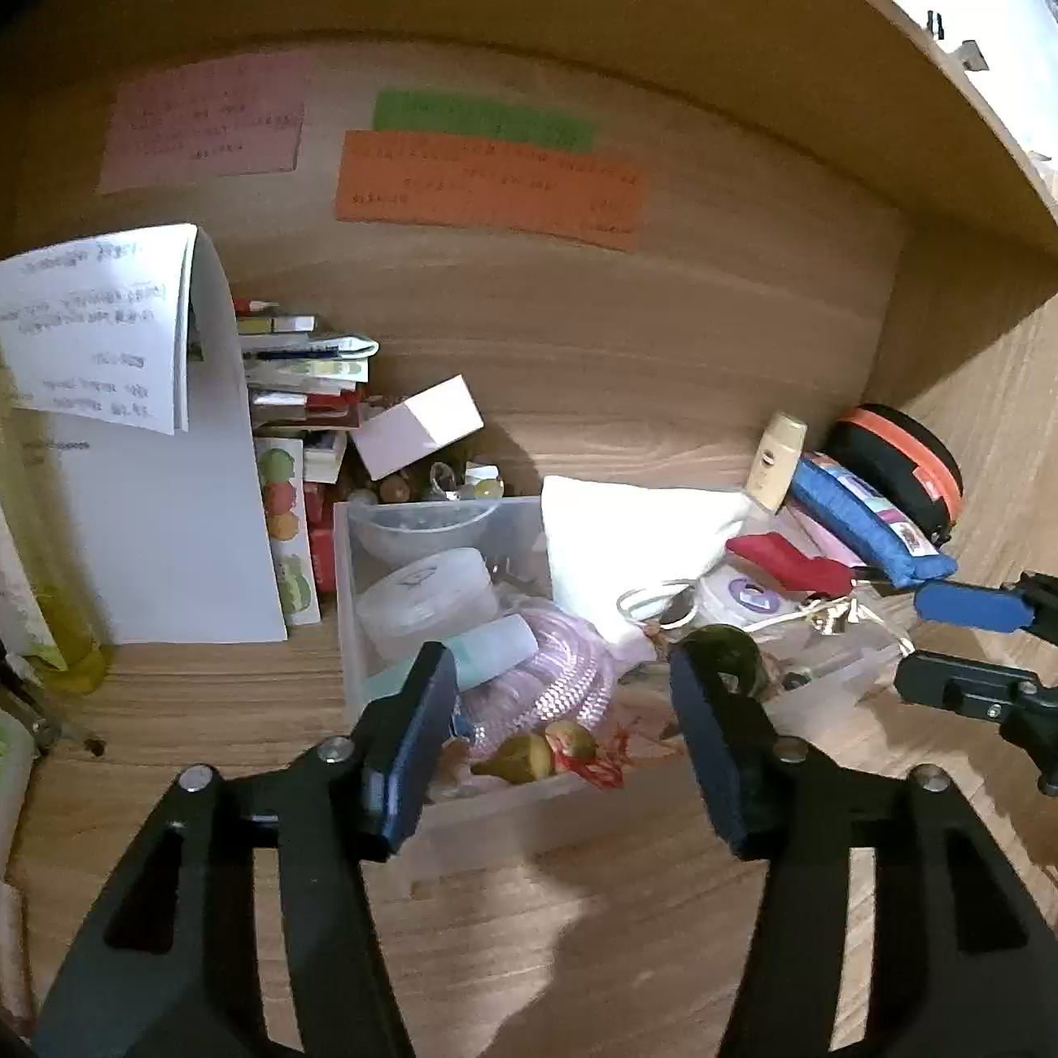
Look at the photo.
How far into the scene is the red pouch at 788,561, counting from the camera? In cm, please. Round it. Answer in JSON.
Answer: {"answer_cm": 22}
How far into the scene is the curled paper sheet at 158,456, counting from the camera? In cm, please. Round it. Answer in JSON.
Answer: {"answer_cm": 17}
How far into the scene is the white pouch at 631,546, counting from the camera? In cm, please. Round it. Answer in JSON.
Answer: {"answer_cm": 23}
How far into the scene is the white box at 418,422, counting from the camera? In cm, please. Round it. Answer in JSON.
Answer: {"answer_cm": 27}
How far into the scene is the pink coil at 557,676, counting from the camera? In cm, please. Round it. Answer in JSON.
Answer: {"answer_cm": 17}
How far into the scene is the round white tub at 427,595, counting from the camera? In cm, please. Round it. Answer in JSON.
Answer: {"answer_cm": 20}
